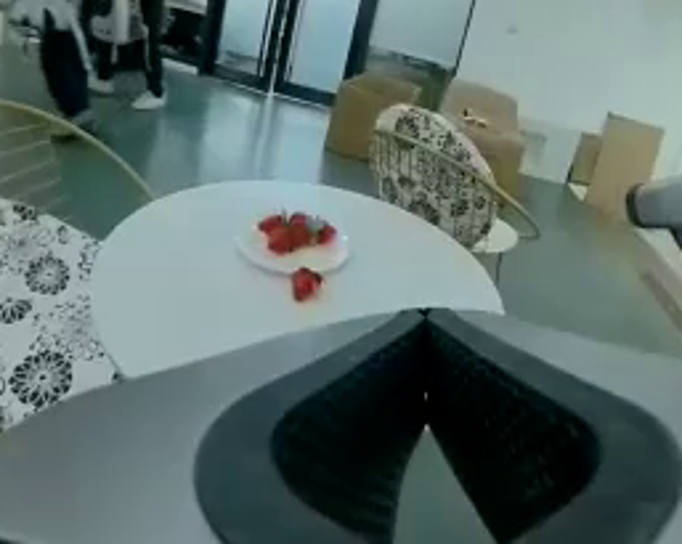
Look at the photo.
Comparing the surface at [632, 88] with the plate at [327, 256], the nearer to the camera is the plate at [327, 256].
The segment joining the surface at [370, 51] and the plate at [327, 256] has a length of 3.16 m.
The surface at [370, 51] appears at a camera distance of 3.08 m.
